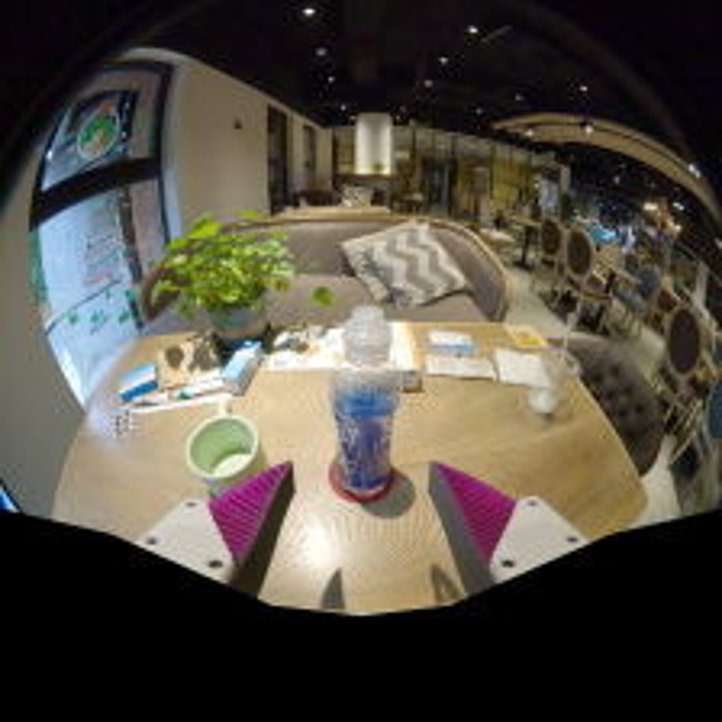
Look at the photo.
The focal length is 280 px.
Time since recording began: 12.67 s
[request] From the point at pixel x=224, y=449, how far is the point at pixel x=375, y=146?
[reply] The real-world distance between the point at pixel x=224, y=449 and the point at pixel x=375, y=146 is approximately 529.0 cm.
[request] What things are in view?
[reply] There is a table with a bottle, a mug, a potted plant, a clear cup, small boxes and papers, plus a sofa with a cushion and several chairs.
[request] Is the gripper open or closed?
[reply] The gripper is open.
[request] I'd like the distance from the camera to the point at pixel x=375, y=146.
[reply] From the lens, the point at pixel x=375, y=146 is about 391.2 cm away.
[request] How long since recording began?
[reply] It has been 12.67 s since recording began.
[request] What distance separates the point at pixel x=224, y=449 from the camera?
[reply] The point at pixel x=224, y=449 appears at a camera distance of 35.5 cm.
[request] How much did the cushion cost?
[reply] I can't tell the cushion's price from a photo.
[request] Estimate the true distance between the small dark coaster at pixel x=343, y=491 and the leafy potted plant at pixel x=227, y=275.
[reply] A string stretched from the small dark coaster at pixel x=343, y=491 to the leafy potted plant at pixel x=227, y=275 would measure 41.8 cm.
